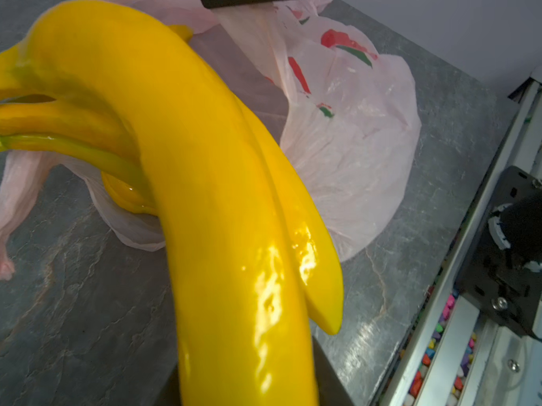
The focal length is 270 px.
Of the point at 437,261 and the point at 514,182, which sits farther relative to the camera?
the point at 514,182

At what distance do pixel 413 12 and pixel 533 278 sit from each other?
44.4 cm

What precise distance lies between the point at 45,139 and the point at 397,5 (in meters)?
0.60

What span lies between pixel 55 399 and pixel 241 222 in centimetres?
24.0

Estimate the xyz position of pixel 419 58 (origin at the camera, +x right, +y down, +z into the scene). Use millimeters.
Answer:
(245, -226, 470)

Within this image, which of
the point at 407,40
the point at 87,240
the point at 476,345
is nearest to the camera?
the point at 87,240

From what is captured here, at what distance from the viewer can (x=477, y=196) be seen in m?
0.36

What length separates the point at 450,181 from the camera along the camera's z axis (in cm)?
35.5

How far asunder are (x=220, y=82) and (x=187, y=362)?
72 millimetres

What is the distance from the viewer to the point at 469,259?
0.984 feet

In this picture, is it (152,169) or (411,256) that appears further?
(411,256)

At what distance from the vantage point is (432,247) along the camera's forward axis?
1.007ft

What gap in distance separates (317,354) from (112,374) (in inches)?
7.86

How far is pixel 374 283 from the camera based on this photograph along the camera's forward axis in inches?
10.83

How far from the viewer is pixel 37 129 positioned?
10.5 cm

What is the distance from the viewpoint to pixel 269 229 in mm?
63

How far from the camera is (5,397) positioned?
0.585 ft

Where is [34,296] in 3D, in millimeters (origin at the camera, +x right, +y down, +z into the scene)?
(-204, 76, 209)

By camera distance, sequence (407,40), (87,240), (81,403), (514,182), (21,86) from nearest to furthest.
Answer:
1. (21,86)
2. (81,403)
3. (87,240)
4. (514,182)
5. (407,40)

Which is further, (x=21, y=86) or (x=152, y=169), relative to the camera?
(x=21, y=86)

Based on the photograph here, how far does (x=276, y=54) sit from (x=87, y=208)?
23.9 cm

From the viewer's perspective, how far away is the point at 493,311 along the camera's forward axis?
278mm

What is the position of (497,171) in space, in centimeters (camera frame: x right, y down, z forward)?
(29.2, -3.8, 37.7)
